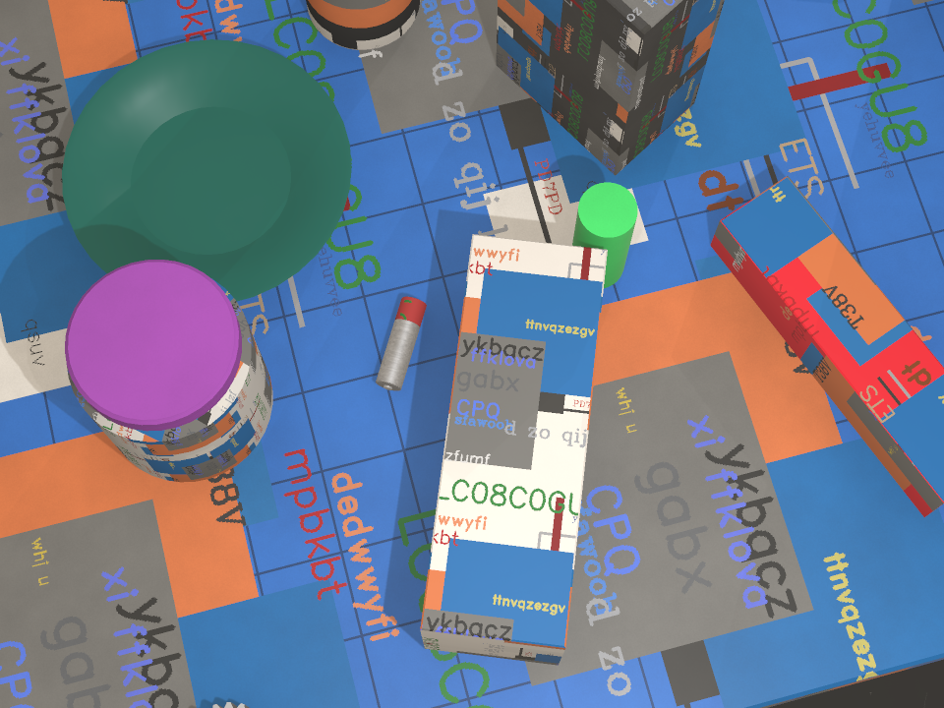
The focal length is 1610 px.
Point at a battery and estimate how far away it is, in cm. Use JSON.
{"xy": [401, 343], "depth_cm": 86.3}
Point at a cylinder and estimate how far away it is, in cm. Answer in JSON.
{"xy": [607, 225], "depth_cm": 81.5}
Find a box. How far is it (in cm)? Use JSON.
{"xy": [514, 451], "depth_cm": 78.4}
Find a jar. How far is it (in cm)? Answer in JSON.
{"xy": [169, 370], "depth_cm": 75.6}
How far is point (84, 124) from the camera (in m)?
0.898
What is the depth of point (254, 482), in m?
0.855
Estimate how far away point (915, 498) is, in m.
0.842
